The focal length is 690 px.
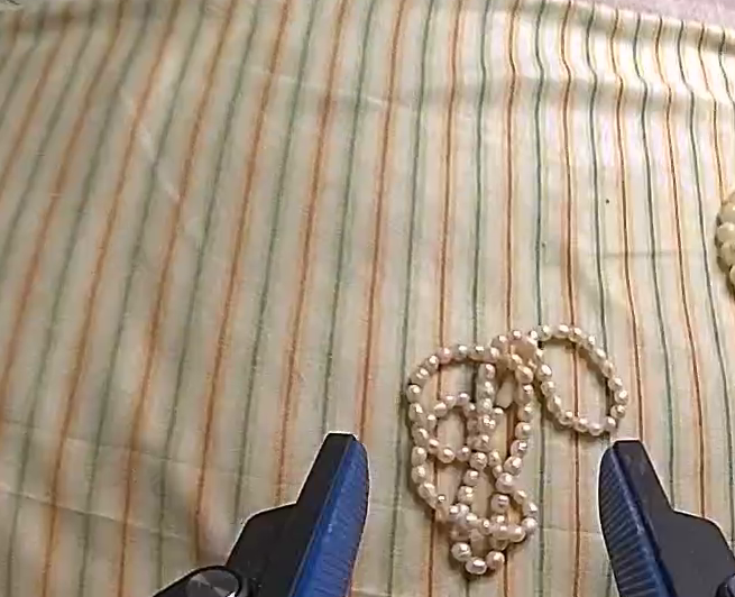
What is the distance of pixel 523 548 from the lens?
160 millimetres

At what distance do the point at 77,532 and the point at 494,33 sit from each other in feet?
0.64

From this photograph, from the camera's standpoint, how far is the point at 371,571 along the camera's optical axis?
154 millimetres

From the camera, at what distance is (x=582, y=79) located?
213mm

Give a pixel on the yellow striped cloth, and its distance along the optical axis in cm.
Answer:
(27, 269), 17.0 cm

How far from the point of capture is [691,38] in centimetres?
22.9

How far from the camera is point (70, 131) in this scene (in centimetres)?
18.7

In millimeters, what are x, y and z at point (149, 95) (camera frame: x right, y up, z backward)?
(-66, 59, -194)

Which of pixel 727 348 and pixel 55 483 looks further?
pixel 727 348

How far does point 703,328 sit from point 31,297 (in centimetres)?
18.8

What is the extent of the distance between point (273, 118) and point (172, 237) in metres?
0.05

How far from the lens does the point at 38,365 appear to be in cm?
16.1

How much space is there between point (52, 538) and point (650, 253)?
0.18 meters

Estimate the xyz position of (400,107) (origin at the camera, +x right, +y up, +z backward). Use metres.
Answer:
(0.009, 0.057, -0.202)

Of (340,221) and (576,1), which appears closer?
(340,221)

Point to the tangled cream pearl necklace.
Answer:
[493, 443]

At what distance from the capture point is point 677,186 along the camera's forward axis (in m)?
0.20

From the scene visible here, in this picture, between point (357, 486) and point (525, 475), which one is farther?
point (525, 475)

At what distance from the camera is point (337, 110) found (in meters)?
0.20
